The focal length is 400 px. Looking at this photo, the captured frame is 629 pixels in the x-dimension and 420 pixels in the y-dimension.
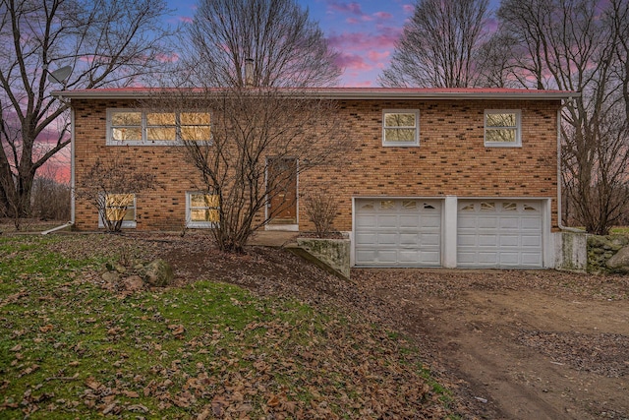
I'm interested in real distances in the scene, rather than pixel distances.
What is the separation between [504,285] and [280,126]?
24.1ft

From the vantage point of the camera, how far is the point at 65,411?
2785mm

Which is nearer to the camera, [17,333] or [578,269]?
[17,333]

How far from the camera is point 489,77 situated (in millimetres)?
22844

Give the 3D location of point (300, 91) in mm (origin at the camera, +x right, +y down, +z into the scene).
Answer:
(-301, -2494, 8461)

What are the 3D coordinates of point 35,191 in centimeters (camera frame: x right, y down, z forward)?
(-1227, -82, 1762)

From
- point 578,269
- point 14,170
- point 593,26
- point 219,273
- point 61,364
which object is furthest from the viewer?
point 593,26

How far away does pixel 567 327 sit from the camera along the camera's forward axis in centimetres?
714

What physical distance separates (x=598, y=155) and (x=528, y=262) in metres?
3.89

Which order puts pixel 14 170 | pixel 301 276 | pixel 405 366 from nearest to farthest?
1. pixel 405 366
2. pixel 301 276
3. pixel 14 170

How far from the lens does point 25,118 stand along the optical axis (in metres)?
19.0

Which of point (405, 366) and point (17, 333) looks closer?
point (17, 333)

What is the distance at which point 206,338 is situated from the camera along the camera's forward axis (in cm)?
426

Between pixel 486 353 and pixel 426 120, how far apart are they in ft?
27.4

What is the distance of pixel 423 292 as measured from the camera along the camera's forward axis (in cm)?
958

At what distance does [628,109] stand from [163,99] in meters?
22.4

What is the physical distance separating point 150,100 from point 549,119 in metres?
11.6

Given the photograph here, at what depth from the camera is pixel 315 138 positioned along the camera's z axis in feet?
28.3

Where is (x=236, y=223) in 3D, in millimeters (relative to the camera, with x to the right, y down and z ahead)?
(-1503, 265, 7695)

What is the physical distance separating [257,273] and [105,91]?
8558 mm

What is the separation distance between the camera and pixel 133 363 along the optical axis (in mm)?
3521

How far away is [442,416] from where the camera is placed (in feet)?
13.0

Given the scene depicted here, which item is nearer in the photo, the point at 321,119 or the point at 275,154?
the point at 275,154
